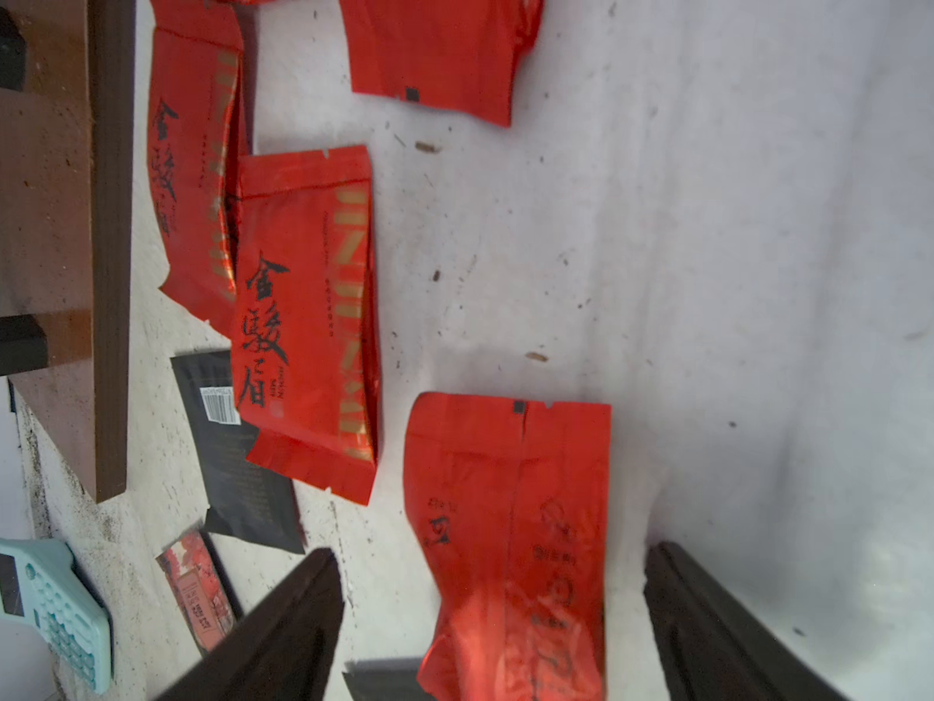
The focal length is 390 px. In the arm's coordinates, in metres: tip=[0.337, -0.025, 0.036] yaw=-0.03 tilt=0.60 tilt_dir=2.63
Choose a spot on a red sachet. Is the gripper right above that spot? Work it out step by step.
Red sachet: at (506, 465)
Spot straight below the gripper: (493, 566)
Offset right in the picture ~ 0.000 m
Offset up in the picture ~ 0.022 m
Picture right, in the arm's axes = (cos(yaw), sin(yaw)) = (cos(-0.03), sin(-0.03)) = (1.000, -0.030)
Picture up, in the arm's axes = (-sin(yaw), cos(yaw)) = (0.030, 1.000)
Move = offset right * picture right + offset up * picture up = 0.000 * (1.000, -0.030) + 0.022 * (0.030, 1.000) = (0.001, 0.022) m
New position = tip + move = (0.337, -0.025) + (0.001, 0.022) = (0.338, -0.003) m
Distance to move = sqrt(0.001**2 + 0.022**2) = 0.022 m
Lined up (within 0.02 m)? 0.022 >= 0.02, so no
